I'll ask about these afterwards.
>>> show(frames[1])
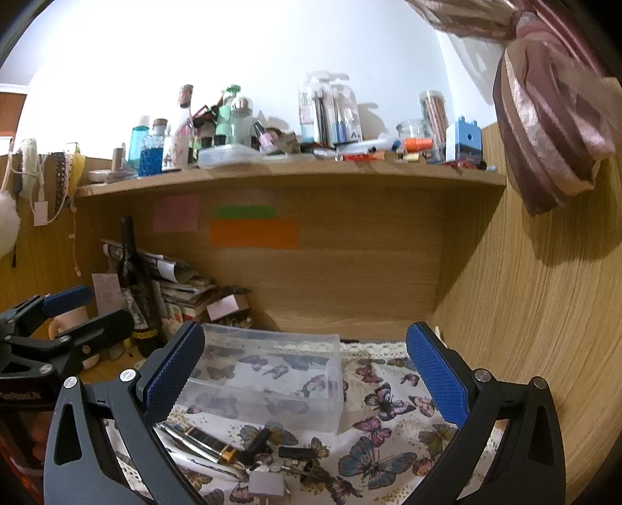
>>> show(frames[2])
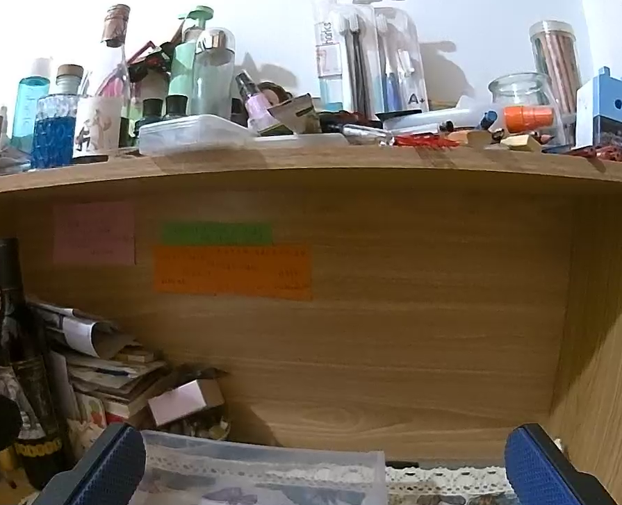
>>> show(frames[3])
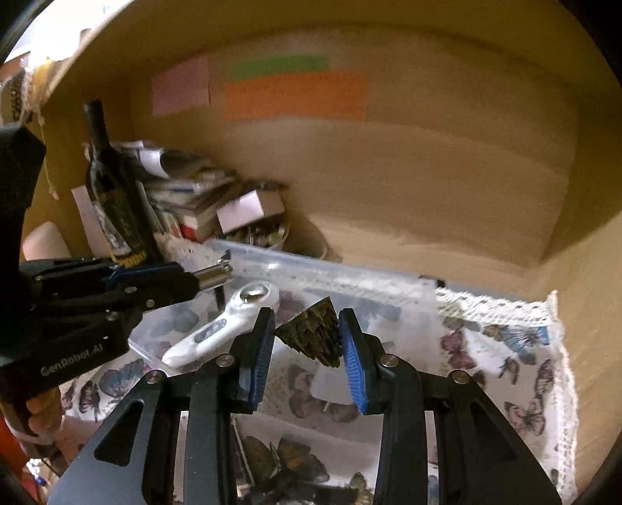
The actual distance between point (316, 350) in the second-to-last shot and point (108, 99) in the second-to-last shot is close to 14 inches.
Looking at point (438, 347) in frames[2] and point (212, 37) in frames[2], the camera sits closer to point (212, 37) in frames[2].
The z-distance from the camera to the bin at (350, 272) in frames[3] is 12 inches.
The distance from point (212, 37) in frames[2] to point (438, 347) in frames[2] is 17 inches.
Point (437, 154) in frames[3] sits 10 inches from the camera.
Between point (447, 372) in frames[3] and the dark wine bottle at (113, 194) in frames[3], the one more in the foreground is point (447, 372) in frames[3].
